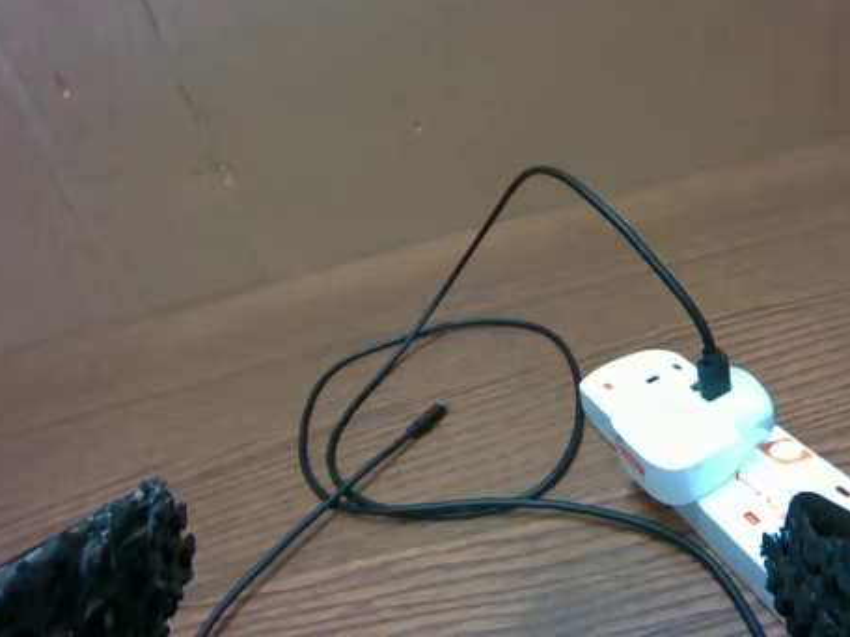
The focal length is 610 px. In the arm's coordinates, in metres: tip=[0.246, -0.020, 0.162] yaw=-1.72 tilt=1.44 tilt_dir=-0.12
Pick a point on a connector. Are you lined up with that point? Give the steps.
Connector: pixel (712, 384)
Going straight down, the gripper lands: below the image
Gap right in the image: about 0.075 m
Gap up in the image: about 0.142 m
Image right, in the arm's axes = (cos(yaw), sin(yaw)) = (cos(-1.72), sin(-1.72)) = (-0.149, -0.989)
Image up, in the arm's axes = (-sin(yaw), cos(yaw)) = (0.989, -0.149)
Move = gap right * image right + gap up * image up = 0.075 * (-0.149, -0.989) + 0.142 * (0.989, -0.149) = (0.129, -0.095) m
New position = tip + move = (0.246, -0.020) + (0.129, -0.095) = (0.375, -0.115) m
Distance to move = sqrt(0.129^2 + (-0.095)^2) = 0.160 m
Lined up (within 0.02 m)? 0.160 >= 0.02, so no
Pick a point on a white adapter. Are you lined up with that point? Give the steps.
White adapter: pixel (716, 462)
Going straight down, the gripper lands: below the image
Gap right in the image: about 0.068 m
Gap up in the image: about 0.118 m
Image right, in the arm's axes = (cos(yaw), sin(yaw)) = (cos(-1.72), sin(-1.72)) = (-0.149, -0.989)
Image up, in the arm's axes = (-sin(yaw), cos(yaw)) = (0.989, -0.149)
Move = gap right * image right + gap up * image up = 0.068 * (-0.149, -0.989) + 0.118 * (0.989, -0.149) = (0.107, -0.085) m
New position = tip + move = (0.246, -0.020) + (0.107, -0.085) = (0.353, -0.105) m
Distance to move = sqrt(0.107^2 + (-0.085)^2) = 0.137 m
Lined up (within 0.02 m)? 0.137 >= 0.02, so no
